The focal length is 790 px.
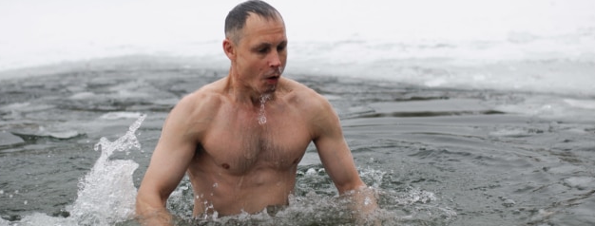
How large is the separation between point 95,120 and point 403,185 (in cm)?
296

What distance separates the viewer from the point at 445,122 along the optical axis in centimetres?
629

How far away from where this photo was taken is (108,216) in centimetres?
418

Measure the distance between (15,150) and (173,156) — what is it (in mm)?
2616

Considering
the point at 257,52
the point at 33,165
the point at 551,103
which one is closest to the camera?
the point at 257,52

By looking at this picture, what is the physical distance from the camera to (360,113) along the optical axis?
662 cm

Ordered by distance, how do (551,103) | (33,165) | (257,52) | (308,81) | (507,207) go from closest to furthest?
(257,52)
(507,207)
(33,165)
(551,103)
(308,81)

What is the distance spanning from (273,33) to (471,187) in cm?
189

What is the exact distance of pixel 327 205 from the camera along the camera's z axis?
13.7ft

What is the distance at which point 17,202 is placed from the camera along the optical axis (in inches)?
189

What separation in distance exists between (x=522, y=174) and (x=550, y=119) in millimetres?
1383

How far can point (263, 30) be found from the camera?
350 centimetres

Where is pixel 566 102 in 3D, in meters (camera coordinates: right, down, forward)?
(2.25, -0.09, 6.62)

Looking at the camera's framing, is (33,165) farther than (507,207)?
Yes

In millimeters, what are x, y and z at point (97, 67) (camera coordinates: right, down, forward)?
(-2268, -512, 8855)

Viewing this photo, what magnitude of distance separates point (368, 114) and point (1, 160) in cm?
291

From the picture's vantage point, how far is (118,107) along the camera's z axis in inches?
276

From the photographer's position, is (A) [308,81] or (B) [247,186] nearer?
(B) [247,186]

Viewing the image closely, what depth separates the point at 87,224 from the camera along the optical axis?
421cm

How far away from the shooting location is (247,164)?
3879mm

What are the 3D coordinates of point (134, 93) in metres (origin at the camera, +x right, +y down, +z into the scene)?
(-1.58, -0.19, 7.57)

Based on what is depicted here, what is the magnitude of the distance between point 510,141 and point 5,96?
4784 mm

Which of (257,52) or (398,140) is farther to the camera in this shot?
(398,140)
